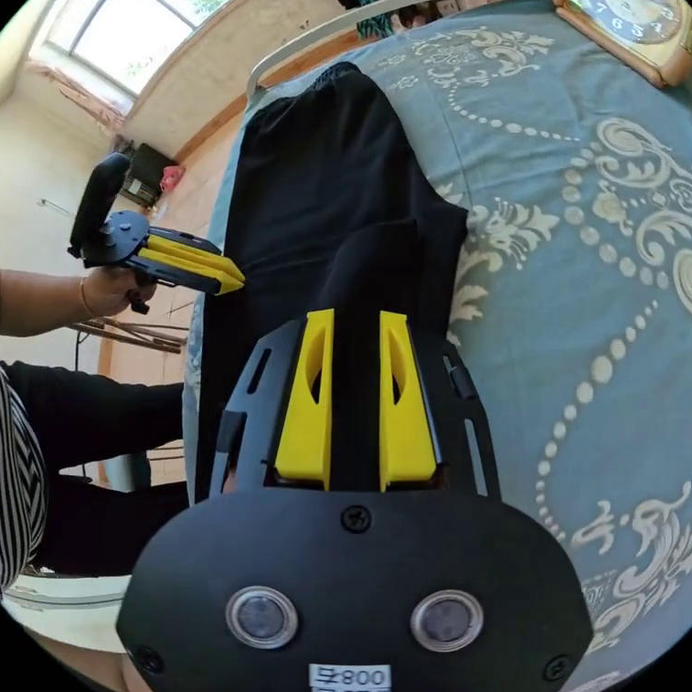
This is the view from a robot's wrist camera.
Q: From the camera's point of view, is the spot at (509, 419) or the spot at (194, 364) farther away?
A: the spot at (194, 364)
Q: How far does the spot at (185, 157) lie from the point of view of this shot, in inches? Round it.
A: 70 inches
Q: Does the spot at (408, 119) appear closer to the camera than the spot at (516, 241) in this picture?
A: nope
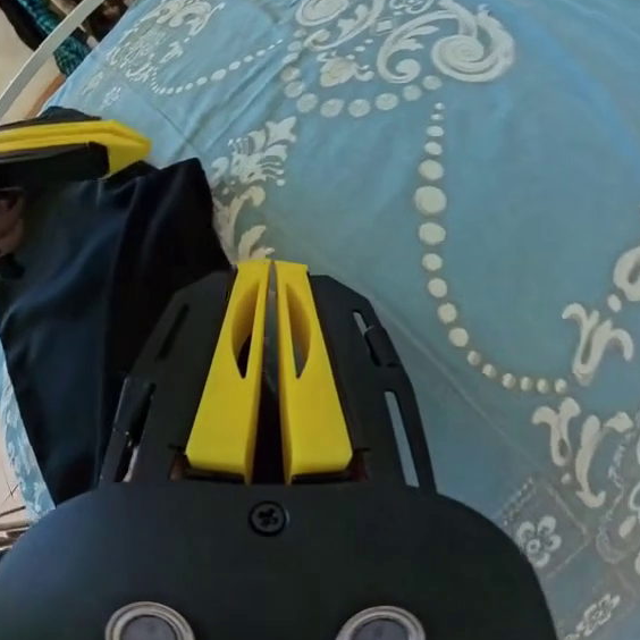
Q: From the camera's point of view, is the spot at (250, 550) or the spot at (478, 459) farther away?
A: the spot at (478, 459)
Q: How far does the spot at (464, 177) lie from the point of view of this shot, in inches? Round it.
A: 5 inches
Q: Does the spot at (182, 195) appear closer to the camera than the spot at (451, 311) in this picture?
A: nope
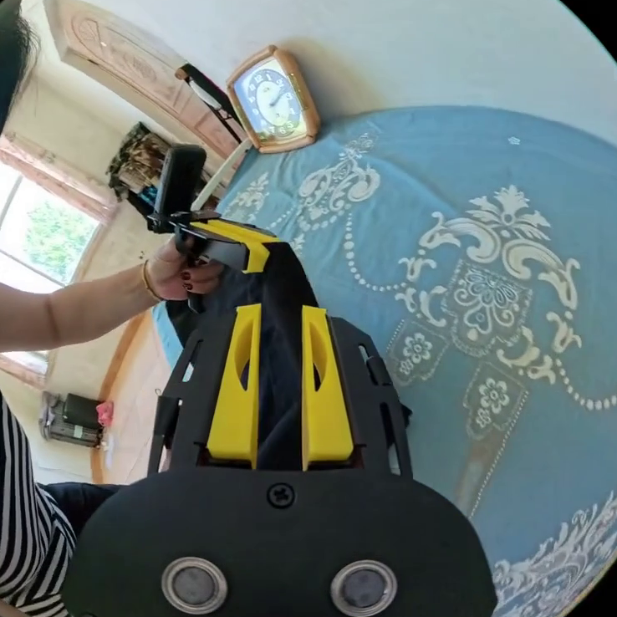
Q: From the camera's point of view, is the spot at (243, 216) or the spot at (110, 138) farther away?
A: the spot at (110, 138)
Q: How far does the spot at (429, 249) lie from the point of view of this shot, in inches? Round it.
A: 10 inches
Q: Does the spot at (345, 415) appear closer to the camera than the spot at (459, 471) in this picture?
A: yep
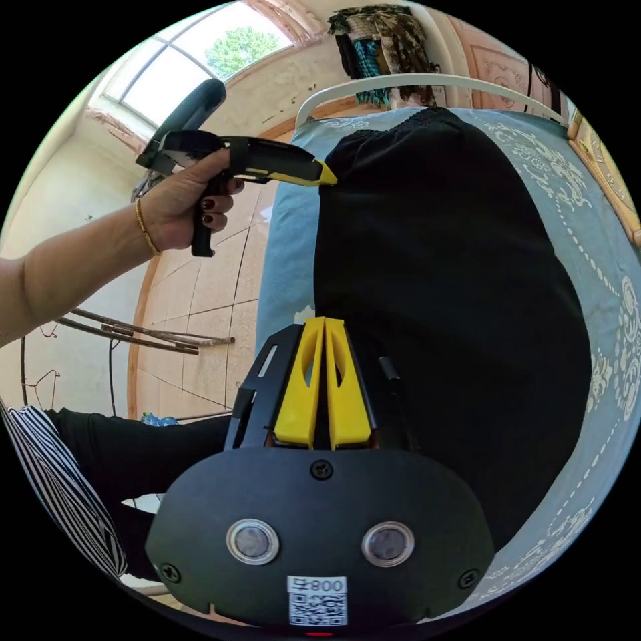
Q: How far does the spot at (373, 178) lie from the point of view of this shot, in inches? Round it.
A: 7 inches
